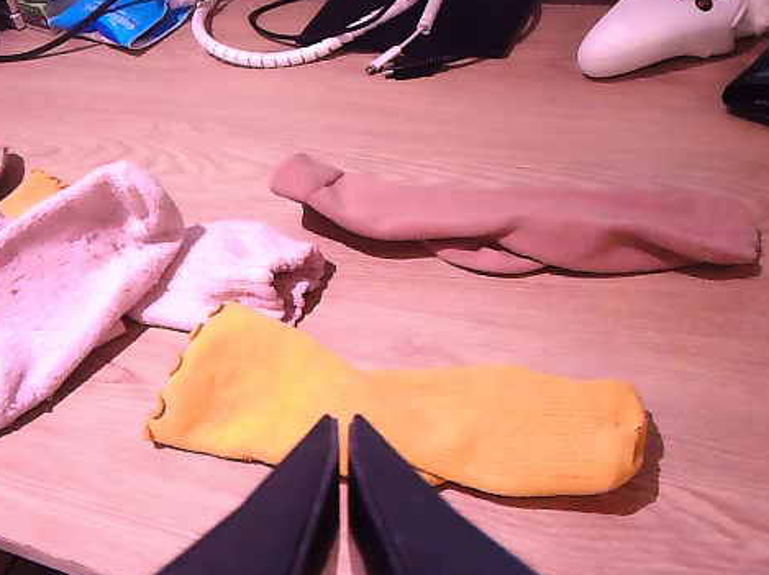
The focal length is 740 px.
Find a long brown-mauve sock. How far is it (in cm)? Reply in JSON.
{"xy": [533, 221], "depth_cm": 39.5}
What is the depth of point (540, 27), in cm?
58.3
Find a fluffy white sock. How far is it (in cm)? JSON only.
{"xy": [43, 280], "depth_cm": 41.0}
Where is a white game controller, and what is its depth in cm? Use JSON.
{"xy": [656, 9], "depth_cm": 48.9}
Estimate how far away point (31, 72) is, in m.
0.69
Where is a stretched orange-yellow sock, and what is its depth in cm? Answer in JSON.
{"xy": [402, 410], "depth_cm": 32.6}
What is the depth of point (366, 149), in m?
0.51
